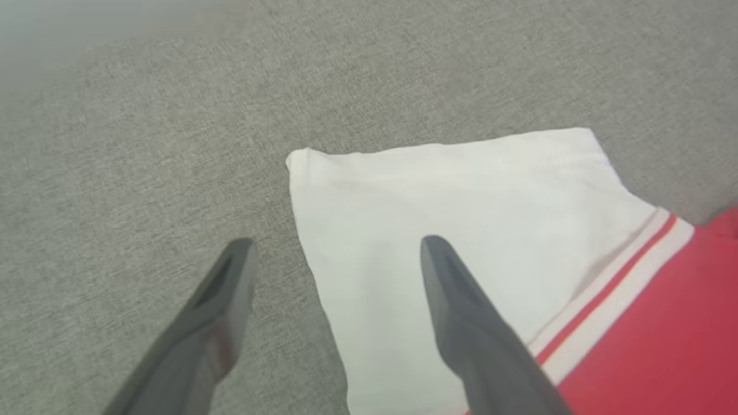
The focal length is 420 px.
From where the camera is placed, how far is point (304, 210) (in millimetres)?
179

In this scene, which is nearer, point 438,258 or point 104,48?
point 438,258

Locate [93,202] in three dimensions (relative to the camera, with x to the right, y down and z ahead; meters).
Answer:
(-0.124, -0.003, 0.180)

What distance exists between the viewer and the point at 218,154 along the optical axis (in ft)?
0.63

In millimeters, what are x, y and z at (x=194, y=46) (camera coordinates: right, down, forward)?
(-93, -86, 219)

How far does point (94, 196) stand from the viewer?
0.18 metres

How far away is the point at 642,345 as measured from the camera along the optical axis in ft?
0.54

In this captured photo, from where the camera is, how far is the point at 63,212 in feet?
0.58

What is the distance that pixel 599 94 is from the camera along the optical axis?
0.698 ft

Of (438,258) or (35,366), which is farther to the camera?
(35,366)

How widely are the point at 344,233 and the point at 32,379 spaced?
0.14 m

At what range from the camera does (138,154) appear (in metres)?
0.19

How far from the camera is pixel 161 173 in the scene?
18.6cm

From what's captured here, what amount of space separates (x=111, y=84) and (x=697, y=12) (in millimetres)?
331

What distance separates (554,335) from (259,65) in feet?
0.61

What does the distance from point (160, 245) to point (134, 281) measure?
1.8 centimetres

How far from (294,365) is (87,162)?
13.6cm

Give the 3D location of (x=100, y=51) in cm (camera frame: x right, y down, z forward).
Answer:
(-14.6, -8.5, 21.8)

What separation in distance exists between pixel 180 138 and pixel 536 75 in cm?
18.0

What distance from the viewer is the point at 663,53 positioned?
226 millimetres

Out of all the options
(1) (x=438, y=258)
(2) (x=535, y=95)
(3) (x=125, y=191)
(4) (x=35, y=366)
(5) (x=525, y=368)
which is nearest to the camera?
(5) (x=525, y=368)

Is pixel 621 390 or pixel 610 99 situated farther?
pixel 610 99

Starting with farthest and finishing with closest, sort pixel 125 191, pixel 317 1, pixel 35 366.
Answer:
pixel 317 1, pixel 125 191, pixel 35 366
